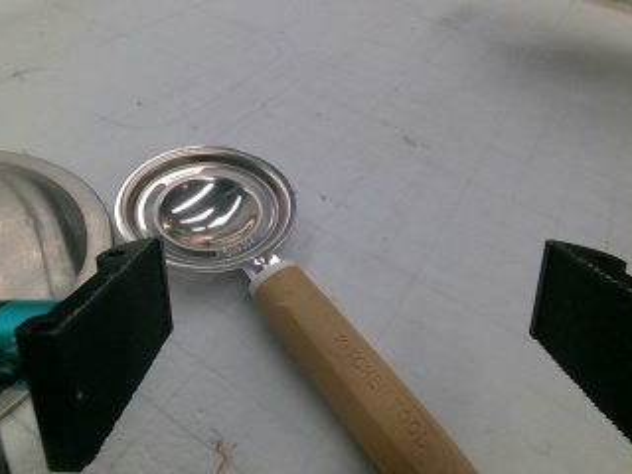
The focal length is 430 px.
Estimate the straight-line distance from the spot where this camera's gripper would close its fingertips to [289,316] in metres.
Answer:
0.040

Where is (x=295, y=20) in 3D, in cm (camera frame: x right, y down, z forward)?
(-1.7, -17.9, 35.2)

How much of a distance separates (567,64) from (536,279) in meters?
0.265

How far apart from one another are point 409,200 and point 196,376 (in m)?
0.132

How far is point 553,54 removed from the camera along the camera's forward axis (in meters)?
0.374

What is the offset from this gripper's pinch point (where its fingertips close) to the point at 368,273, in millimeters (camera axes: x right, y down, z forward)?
(15, 8, 68)

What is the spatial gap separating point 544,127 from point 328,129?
14.8 centimetres

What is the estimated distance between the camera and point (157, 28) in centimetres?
31.1

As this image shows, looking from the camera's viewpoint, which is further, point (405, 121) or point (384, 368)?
point (405, 121)

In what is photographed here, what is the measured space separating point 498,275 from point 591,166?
0.126 meters

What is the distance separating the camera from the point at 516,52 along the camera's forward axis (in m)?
0.369

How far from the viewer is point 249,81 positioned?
0.907 feet

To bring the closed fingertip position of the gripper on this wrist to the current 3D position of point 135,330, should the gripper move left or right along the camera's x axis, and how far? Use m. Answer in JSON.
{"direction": "left", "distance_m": 0.043}

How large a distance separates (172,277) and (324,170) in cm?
9.8

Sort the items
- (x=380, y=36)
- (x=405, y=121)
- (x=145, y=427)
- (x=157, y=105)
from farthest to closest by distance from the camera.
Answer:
(x=380, y=36)
(x=405, y=121)
(x=157, y=105)
(x=145, y=427)

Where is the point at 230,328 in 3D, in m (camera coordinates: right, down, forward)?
(-0.032, 0.034, 0.156)

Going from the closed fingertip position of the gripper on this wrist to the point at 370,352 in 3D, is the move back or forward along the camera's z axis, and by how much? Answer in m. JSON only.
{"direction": "forward", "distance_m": 0.026}

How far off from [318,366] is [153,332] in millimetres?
60

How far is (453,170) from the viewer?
24.0cm

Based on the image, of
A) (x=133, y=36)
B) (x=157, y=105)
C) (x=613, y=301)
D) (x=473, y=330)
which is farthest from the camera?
(x=133, y=36)

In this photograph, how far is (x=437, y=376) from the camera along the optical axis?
15.5 cm

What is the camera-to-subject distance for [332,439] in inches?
5.31

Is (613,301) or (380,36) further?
(380,36)

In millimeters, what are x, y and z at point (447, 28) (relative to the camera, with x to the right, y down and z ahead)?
(117, -186, 383)

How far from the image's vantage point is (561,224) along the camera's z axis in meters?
0.221

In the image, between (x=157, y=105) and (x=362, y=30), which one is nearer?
(x=157, y=105)

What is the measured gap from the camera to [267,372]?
0.483 ft
